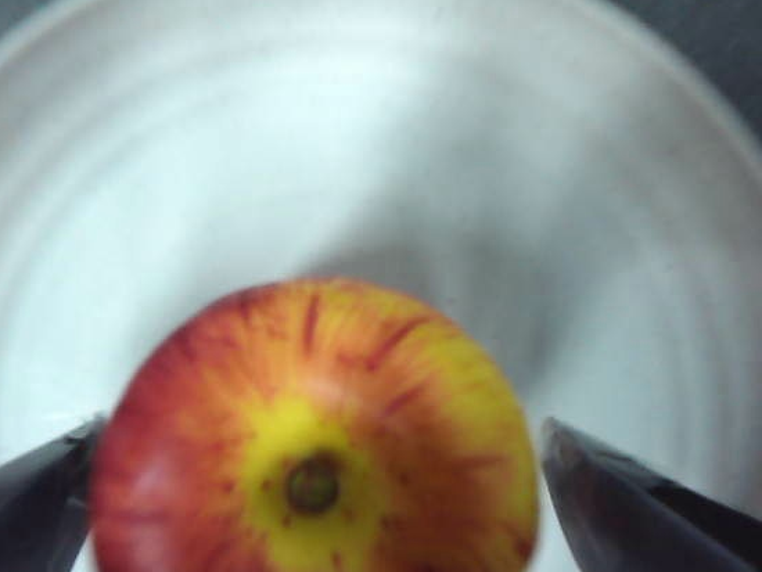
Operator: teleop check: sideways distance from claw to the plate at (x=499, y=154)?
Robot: 3.8 cm to the right.
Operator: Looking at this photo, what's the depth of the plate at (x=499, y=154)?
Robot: 13.9 cm.
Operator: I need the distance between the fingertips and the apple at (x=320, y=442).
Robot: 5.0 cm.
